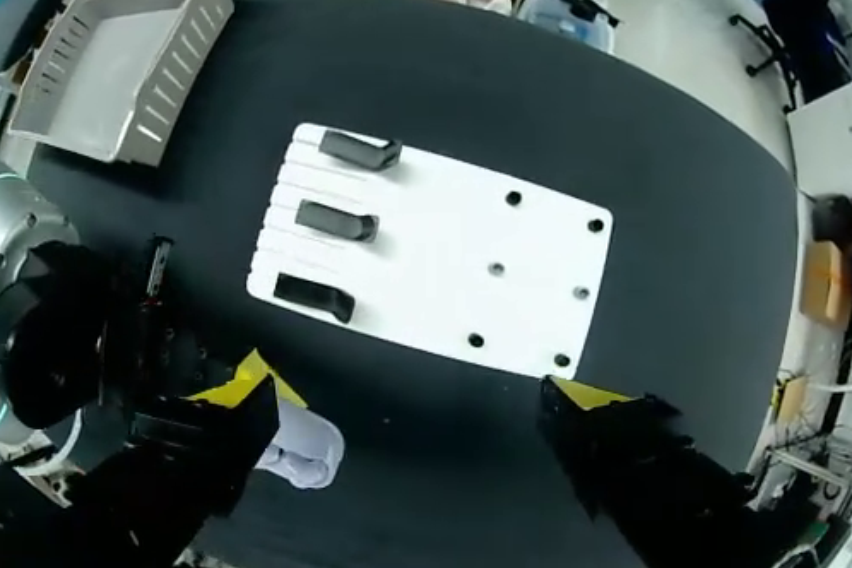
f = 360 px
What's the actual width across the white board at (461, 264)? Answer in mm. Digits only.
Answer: 159
